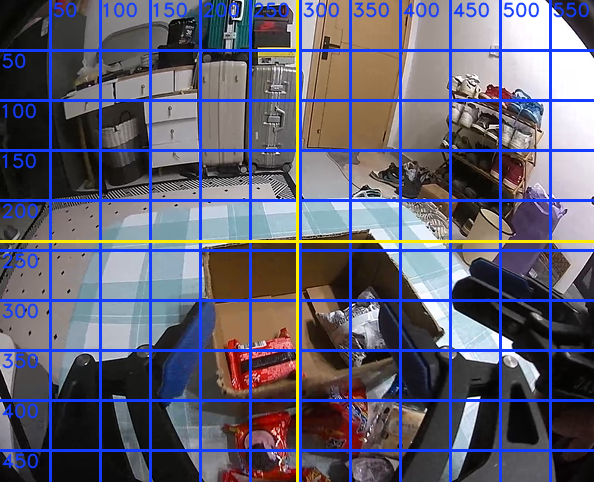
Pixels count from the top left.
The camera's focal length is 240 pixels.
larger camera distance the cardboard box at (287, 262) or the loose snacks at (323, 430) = cardboard box
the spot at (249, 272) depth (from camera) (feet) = 1.2
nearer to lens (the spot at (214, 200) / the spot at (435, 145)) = spot at (214, 200)
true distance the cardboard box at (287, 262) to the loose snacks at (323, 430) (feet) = 0.8
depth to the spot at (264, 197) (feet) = 6.1
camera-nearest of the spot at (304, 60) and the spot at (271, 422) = spot at (271, 422)
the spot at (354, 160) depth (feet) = 9.2
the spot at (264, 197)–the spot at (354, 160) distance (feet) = 4.9
